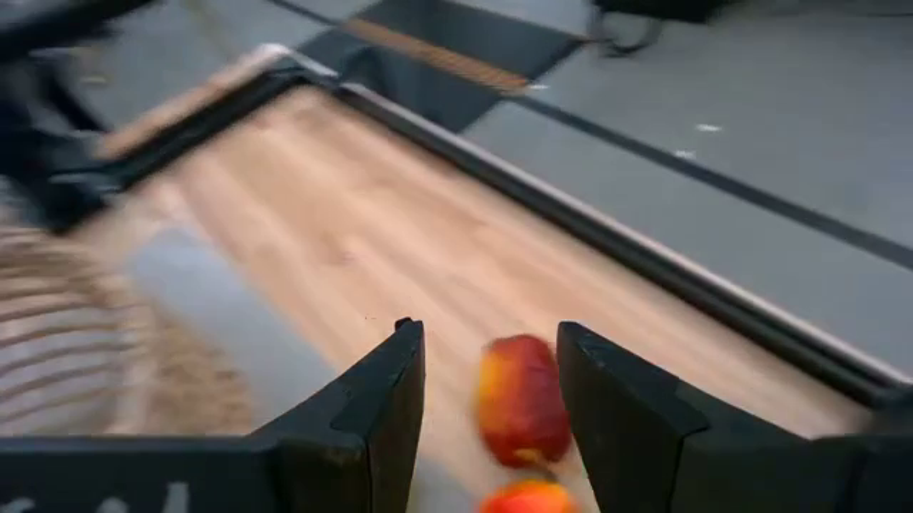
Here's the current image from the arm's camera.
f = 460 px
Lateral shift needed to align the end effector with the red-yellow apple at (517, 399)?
Best guess: 28 mm right.
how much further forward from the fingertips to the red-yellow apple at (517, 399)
140 mm ahead.
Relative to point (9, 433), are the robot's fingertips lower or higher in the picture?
In the picture, the robot's fingertips appear higher than point (9, 433).
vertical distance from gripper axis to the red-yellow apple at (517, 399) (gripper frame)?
Roughly 125 mm down.
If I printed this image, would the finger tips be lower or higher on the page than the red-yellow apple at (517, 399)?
The finger tips are higher in the image.
